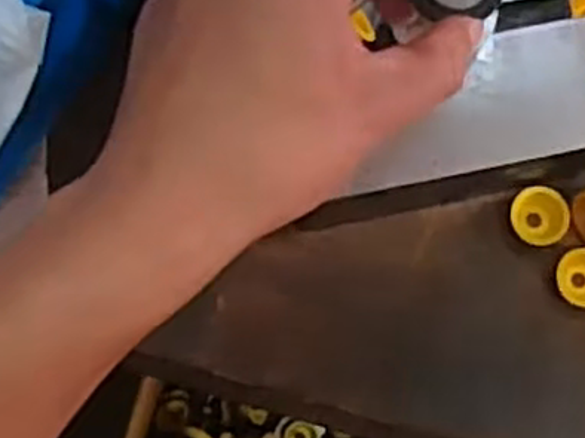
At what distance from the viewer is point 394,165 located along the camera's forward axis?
38.2 centimetres

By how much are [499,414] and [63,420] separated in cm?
20.5

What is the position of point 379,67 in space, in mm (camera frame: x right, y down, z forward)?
(25, -44, 298)

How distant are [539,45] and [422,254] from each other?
9.6 centimetres

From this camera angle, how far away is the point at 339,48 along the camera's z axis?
0.29 m

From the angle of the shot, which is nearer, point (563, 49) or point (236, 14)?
point (236, 14)

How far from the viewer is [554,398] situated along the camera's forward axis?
1.362 feet

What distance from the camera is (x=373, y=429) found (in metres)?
0.42

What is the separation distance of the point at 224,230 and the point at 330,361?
0.508 feet

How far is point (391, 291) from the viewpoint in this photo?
0.42m

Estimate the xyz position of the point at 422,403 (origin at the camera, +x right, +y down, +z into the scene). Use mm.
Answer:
(54, 77, 416)

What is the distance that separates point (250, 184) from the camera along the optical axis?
0.28 metres

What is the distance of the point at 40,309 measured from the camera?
0.832 feet

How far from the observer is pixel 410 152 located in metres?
0.38

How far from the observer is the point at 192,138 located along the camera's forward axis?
273 mm

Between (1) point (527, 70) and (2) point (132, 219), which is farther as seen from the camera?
(1) point (527, 70)

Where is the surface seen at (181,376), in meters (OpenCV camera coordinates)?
(-0.046, 0.065, 0.409)

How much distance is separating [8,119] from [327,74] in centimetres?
9.5

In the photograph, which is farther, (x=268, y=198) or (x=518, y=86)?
(x=518, y=86)

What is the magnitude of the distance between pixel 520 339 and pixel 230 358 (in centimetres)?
12.2

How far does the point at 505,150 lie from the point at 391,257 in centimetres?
6.8
